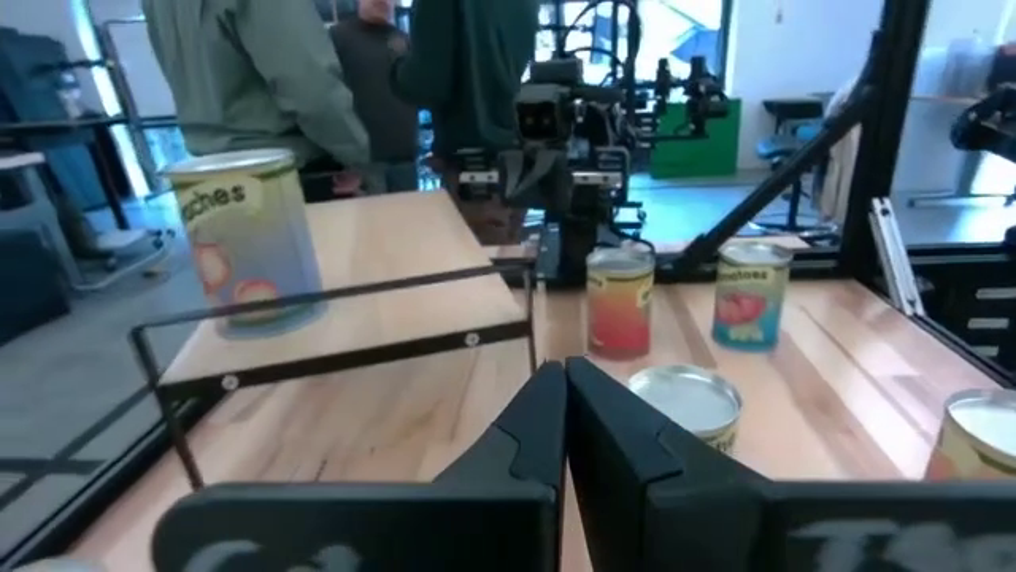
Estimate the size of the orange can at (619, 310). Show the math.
Actual span: about 11.0 cm
Edge pixels: (619, 248), (619, 358)
Span in the image = 358 - 248 = 110 px
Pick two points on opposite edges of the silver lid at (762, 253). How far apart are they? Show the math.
Actual span: about 6.6 cm
Edge pixels: (721, 253), (791, 253)
Span in the image = 791 - 721 = 70 px
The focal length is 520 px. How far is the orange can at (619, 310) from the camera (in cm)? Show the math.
Depth = focal length * actual span / span in the image = 520 * 11.0 / 110 = 52.0 cm
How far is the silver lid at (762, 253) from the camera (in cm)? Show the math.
Depth = focal length * actual span / span in the image = 520 * 6.6 / 70 = 49.0 cm
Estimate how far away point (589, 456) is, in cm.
8.2
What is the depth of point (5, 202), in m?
2.993
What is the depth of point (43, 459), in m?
1.639
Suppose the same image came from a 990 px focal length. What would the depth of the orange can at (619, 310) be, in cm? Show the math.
Depth = focal length * actual span / span in the image = 990 * 11.0 / 110 = 99.0 cm
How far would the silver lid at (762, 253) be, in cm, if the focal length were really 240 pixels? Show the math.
Depth = focal length * actual span / span in the image = 240 * 6.6 / 70 = 22.6 cm
